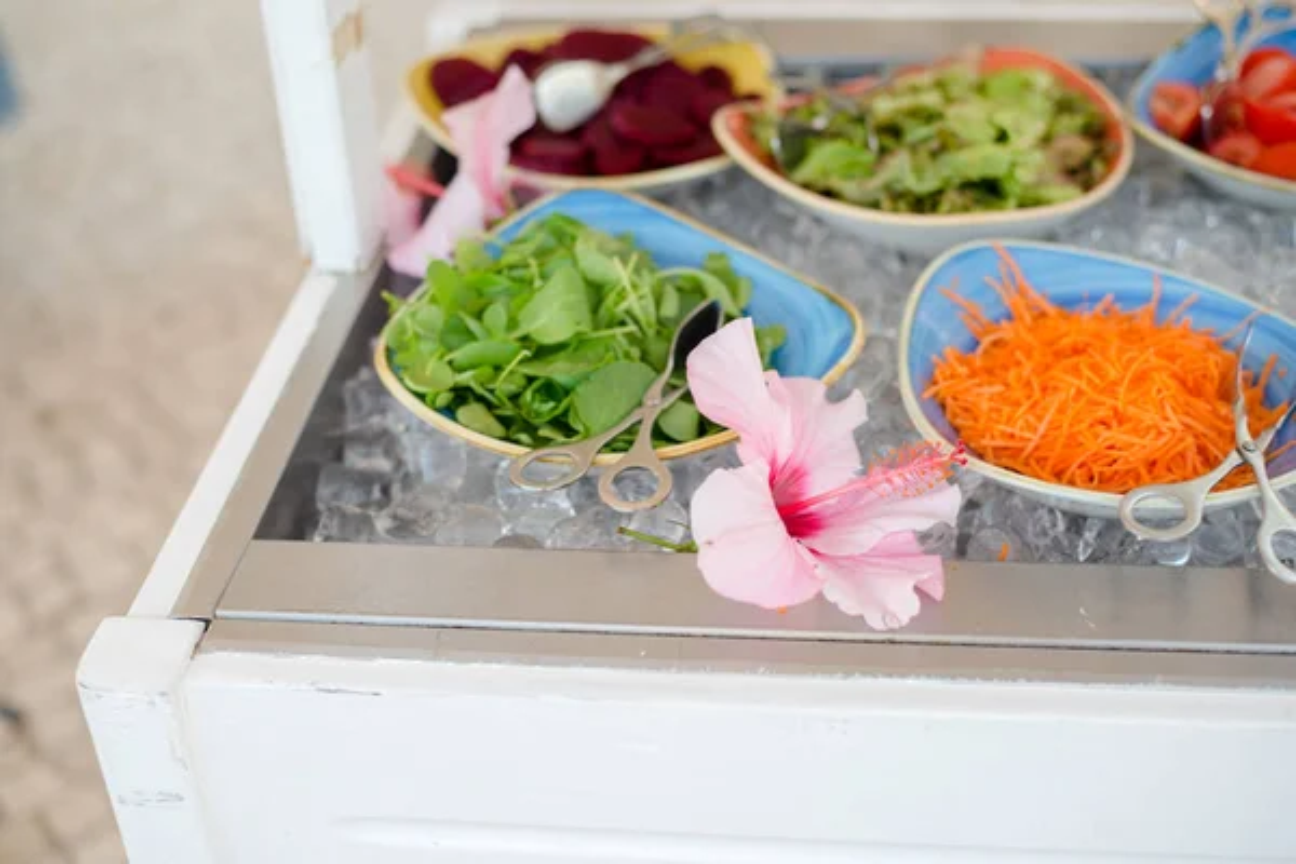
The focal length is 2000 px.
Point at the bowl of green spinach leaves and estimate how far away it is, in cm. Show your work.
Pixel: (590, 325)
Edges: (374, 355), (841, 299)
Apparent span = √((841 - 374)² + (355 - 299)²) = 470 px
Actual span ≈ 26.9 cm
Distance from the camera = focal length × actual span / apparent span = 2000 × 26.9 / 470 = 114.5 cm
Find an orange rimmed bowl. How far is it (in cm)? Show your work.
Pixel: (936, 225)
Edges: (754, 178), (1130, 160)
Apparent span = √((1130 - 754)² + (178 - 160)²) = 376 px
Actual span ≈ 23.8 cm
Distance from the camera = focal length × actual span / apparent span = 2000 × 23.8 / 376 = 126.6 cm
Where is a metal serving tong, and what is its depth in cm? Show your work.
Pixel: (642, 415)
Edges: (551, 489), (722, 312)
Apparent span = √((722 - 551)² + (489 - 312)²) = 246 px
Actual span ≈ 13.1 cm
Distance from the camera = focal length × actual span / apparent span = 2000 × 13.1 / 246 = 106.5 cm
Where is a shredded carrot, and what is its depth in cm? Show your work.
Pixel: (1096, 392)
Edges: (936, 366), (1277, 417)
Apparent span = √((1277 - 936)² + (417 - 366)²) = 345 px
Actual span ≈ 19.1 cm
Distance from the camera = focal length × actual span / apparent span = 2000 × 19.1 / 345 = 110.7 cm
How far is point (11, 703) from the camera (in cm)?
173.6
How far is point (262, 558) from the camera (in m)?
1.04
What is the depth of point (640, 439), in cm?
105.2
